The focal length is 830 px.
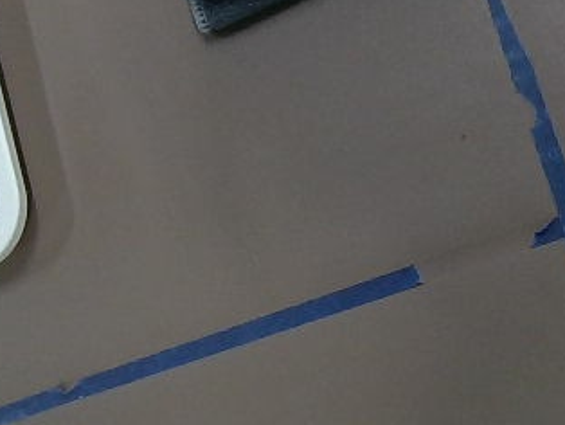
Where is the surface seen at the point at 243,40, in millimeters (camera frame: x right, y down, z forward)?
(-18, -84, 418)

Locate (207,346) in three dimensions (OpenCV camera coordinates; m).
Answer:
(-0.036, 0.065, 0.410)

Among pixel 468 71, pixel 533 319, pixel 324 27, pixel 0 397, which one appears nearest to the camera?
pixel 533 319

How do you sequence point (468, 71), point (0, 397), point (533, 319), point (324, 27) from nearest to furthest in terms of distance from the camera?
point (533, 319) → point (468, 71) → point (324, 27) → point (0, 397)

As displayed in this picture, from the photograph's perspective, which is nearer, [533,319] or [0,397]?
[533,319]

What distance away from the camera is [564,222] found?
349 millimetres

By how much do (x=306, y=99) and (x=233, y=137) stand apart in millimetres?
42

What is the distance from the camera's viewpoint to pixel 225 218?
1.353ft

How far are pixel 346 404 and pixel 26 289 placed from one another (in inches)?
7.30

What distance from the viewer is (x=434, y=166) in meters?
0.374

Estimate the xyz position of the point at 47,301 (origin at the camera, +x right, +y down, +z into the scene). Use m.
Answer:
(-0.121, 0.047, 0.448)

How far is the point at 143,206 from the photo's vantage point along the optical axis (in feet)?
1.415

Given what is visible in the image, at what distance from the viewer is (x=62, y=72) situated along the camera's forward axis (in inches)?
18.05

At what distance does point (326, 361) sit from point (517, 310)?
0.092 metres

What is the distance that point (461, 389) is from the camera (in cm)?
35.9

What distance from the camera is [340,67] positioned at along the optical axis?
397 mm

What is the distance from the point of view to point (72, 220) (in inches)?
17.59

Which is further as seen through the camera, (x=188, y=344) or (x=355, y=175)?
(x=188, y=344)

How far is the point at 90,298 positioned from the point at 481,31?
235 mm

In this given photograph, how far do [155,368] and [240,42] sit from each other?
0.166 metres

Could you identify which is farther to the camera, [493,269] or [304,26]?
[304,26]

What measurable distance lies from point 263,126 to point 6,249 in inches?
5.95

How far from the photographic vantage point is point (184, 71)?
1.409ft
